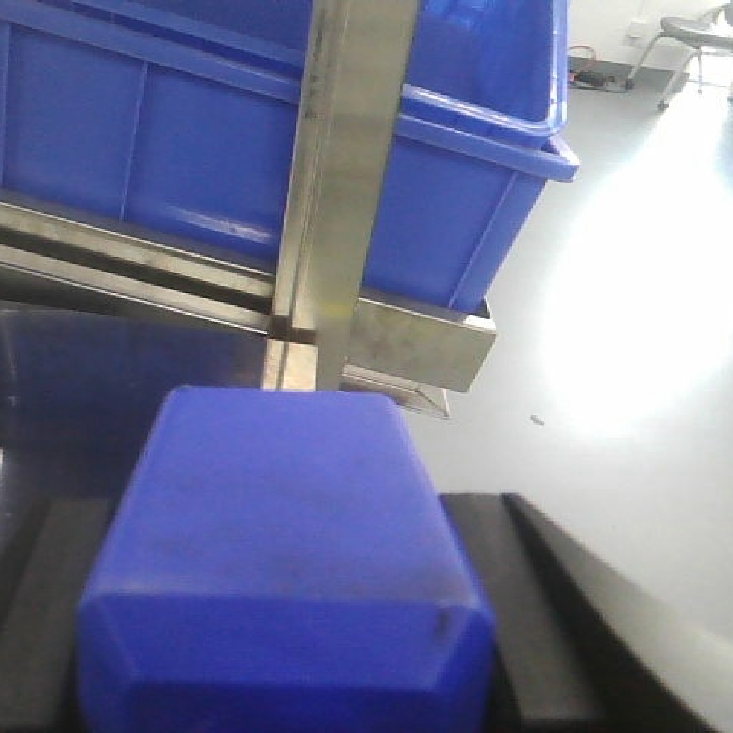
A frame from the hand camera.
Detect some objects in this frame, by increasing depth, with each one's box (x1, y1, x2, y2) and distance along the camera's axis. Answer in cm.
- blue plastic bin: [78, 388, 493, 733]; 8.7 cm
- blue plastic bin: [49, 0, 568, 147]; 76.3 cm

